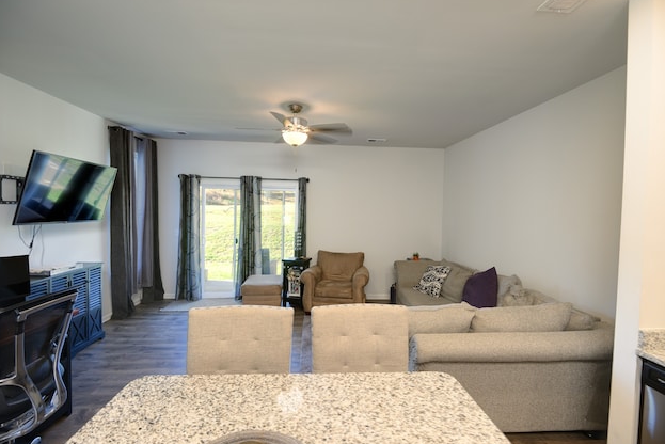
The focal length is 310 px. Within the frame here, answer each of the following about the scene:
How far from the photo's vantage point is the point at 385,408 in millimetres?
1030

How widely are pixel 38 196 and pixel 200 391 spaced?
2.98 meters

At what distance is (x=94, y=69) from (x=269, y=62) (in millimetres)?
1513

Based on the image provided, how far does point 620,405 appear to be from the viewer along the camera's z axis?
5.68ft

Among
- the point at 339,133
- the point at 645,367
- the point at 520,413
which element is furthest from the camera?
the point at 339,133

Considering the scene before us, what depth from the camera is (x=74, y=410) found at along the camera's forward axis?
95.0 inches

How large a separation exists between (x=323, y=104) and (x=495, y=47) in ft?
5.43

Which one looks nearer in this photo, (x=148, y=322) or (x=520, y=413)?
(x=520, y=413)

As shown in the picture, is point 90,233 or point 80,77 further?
point 90,233

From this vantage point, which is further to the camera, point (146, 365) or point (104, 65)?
point (146, 365)

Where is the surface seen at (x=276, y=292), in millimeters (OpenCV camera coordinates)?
(-808, 1034, 4509)

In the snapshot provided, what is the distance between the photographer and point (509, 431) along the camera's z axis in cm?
213

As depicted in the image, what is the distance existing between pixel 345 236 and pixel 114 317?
365 centimetres

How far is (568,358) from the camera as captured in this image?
2.03 meters

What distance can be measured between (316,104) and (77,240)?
326 cm

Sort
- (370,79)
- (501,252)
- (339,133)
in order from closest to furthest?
(370,79)
(501,252)
(339,133)

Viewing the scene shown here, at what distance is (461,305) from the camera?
7.71 ft

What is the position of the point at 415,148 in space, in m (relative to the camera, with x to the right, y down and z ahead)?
(1.49, -1.31, 5.55)

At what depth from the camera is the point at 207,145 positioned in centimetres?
528

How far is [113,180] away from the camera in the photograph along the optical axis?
3.86 meters

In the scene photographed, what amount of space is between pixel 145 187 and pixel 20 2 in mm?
3441

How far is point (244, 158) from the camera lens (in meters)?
5.36

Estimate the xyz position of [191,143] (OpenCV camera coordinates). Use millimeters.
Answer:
(-2388, -1330, 5248)
